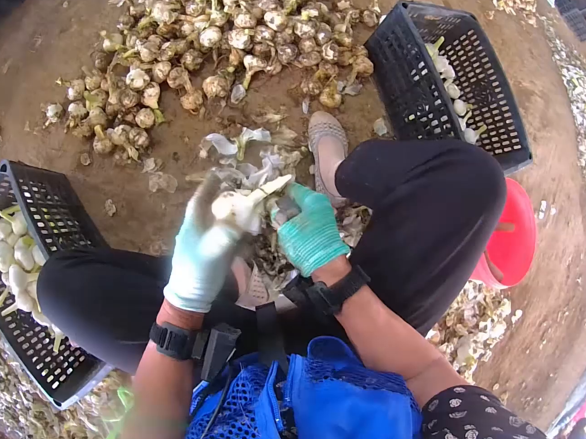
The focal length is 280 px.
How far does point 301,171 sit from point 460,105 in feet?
1.80

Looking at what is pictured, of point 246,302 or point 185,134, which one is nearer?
point 246,302

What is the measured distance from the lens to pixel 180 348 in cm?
24.7

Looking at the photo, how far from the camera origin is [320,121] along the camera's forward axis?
60.1 cm

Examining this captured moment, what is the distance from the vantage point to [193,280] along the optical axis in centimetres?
26.2

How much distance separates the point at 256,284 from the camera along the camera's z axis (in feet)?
1.72

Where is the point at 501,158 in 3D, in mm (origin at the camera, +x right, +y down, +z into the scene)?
(629, -178, 648)

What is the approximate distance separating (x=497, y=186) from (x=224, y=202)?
300 millimetres

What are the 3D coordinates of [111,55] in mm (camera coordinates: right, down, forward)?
(-488, -440, 528)

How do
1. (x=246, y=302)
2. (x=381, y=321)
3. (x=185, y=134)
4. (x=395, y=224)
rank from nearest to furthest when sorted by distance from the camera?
(x=381, y=321) → (x=395, y=224) → (x=246, y=302) → (x=185, y=134)

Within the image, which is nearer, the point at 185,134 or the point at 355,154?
the point at 355,154

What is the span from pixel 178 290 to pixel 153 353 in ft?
0.26

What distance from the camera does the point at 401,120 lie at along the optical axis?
65.1 cm

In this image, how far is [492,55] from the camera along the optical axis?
51.2 centimetres

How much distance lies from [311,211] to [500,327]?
1022 millimetres

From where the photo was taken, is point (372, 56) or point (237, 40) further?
point (372, 56)

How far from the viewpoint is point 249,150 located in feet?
2.01

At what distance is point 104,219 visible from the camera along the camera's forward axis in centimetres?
54.0

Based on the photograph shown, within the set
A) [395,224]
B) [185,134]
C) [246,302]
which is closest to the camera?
[395,224]

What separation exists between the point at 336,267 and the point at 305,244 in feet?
0.13

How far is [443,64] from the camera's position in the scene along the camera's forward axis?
63.4 centimetres

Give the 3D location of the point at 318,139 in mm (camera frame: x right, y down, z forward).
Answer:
(56, -174, 585)

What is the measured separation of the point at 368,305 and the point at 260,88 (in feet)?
1.80
